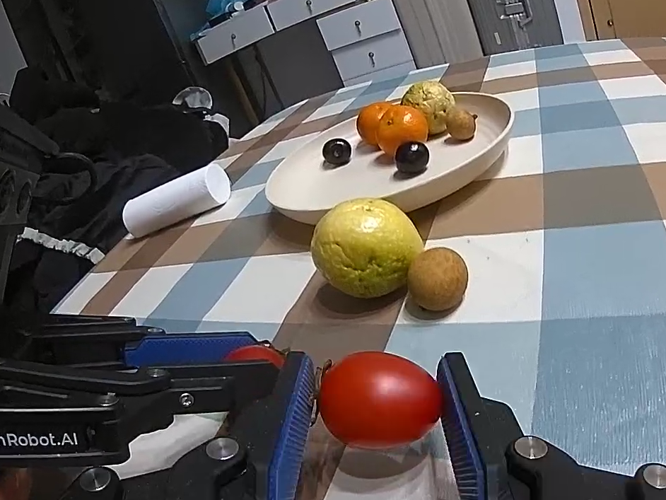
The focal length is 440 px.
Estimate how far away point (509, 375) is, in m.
0.157
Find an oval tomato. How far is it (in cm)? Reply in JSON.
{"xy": [380, 399], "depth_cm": 11.4}
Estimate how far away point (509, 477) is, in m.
0.073
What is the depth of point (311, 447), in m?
0.160
